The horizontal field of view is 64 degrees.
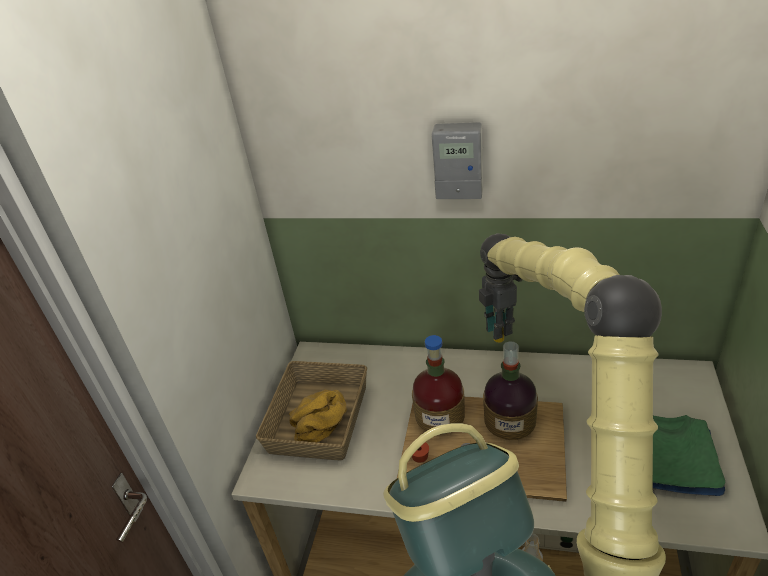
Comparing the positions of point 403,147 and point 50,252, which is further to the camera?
point 403,147

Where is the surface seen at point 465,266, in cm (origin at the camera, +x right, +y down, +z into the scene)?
(25.8, -6.8, 193.5)

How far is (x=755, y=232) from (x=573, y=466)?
814 mm

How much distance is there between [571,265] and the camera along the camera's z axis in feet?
3.549

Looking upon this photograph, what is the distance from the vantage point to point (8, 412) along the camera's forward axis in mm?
1157

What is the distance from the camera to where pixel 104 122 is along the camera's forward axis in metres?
1.223

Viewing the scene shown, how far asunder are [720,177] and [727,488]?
2.667 feet

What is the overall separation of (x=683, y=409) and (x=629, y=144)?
0.805 m

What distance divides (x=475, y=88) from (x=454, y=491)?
1.156 m

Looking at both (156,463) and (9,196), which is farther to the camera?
(156,463)

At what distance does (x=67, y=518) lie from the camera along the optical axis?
1315mm

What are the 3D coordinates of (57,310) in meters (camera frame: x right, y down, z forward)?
(-0.657, 0.045, 1.231)

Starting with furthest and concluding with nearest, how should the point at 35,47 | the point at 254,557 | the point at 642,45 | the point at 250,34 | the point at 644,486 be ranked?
the point at 254,557 > the point at 250,34 > the point at 642,45 > the point at 35,47 > the point at 644,486

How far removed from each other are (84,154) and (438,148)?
86.8cm

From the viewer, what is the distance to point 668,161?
5.277ft

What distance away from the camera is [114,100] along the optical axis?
125.1cm

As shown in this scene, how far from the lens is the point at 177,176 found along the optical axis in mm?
1484

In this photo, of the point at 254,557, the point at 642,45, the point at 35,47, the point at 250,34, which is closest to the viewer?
the point at 35,47

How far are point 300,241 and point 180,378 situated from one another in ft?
2.147

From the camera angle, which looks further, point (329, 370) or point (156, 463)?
point (329, 370)

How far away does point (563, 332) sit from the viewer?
6.621 feet

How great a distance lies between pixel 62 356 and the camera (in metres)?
1.289

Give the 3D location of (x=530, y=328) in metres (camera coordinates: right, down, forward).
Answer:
(0.487, 0.135, 2.035)
